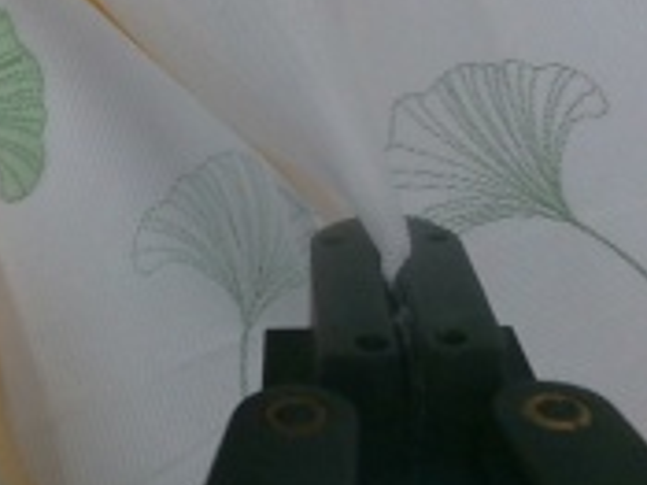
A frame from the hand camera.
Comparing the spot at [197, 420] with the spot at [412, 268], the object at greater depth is the spot at [197, 420].
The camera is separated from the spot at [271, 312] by 6.3 inches.
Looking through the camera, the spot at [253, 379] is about 6.3 inches away.
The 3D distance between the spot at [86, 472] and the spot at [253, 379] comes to 1.5 inches.
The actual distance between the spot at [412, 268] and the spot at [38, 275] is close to 3.7 inches.
